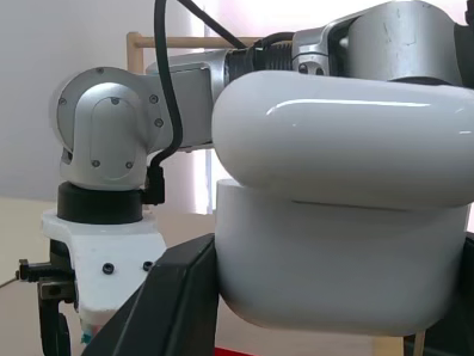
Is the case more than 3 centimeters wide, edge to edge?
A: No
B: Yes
B
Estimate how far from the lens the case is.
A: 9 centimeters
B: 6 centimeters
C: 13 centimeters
A
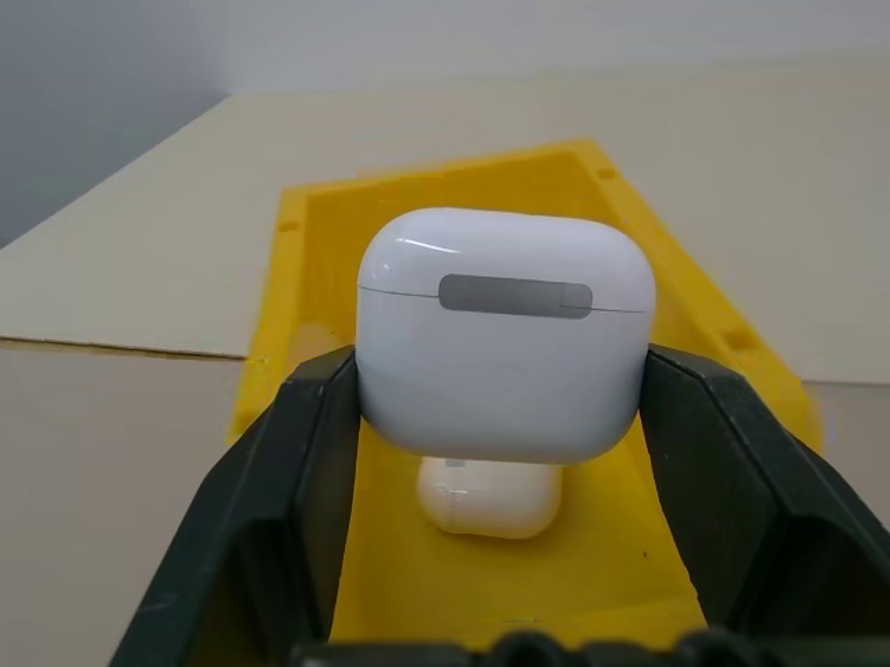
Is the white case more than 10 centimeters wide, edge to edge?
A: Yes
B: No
B
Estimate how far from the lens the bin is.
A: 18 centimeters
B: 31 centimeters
A
